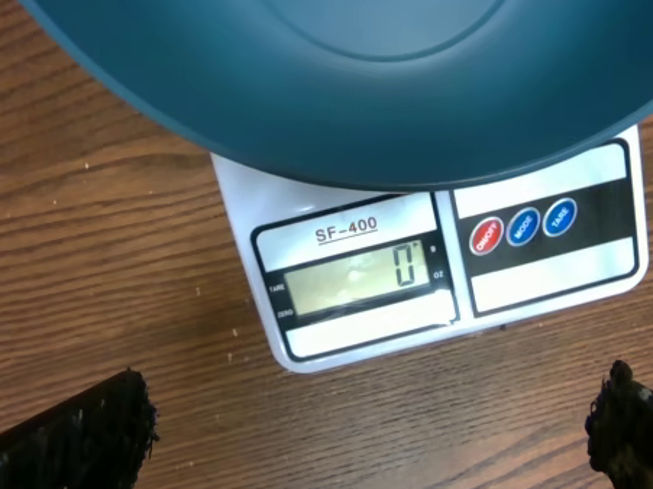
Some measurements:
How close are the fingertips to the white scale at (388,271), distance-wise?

3.3 inches

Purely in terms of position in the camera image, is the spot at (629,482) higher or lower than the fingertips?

lower

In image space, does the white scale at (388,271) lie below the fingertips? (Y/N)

N

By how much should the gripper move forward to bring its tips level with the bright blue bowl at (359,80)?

3.2 inches

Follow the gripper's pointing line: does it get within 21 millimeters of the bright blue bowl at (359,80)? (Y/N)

N

